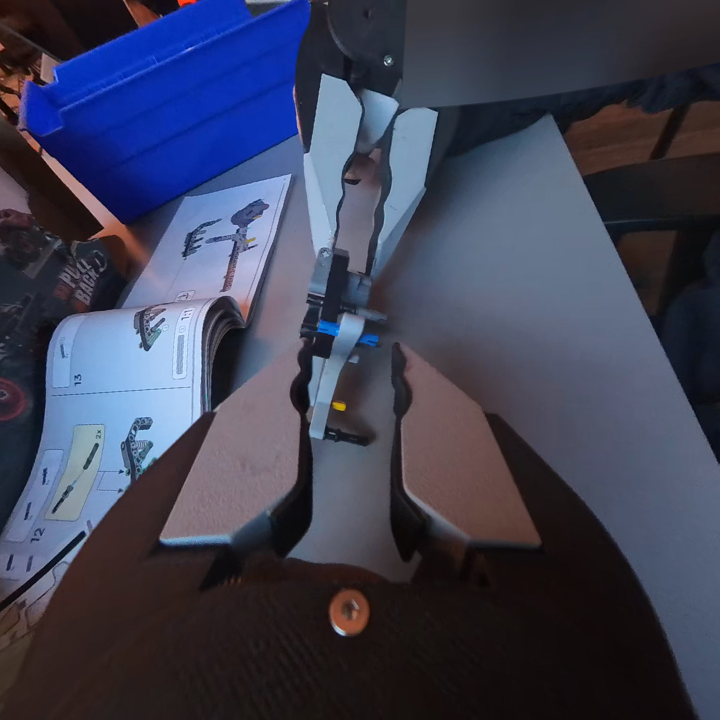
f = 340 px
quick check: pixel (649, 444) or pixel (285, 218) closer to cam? Pixel (649, 444)
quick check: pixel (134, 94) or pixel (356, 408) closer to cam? Pixel (356, 408)
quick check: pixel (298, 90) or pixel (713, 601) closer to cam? Pixel (713, 601)
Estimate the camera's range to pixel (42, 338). About 9.1 in
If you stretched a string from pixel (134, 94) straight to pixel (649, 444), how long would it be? About 18.0 in
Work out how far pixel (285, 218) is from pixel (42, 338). About 8.2 in
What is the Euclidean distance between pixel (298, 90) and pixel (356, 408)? About 6.8 in
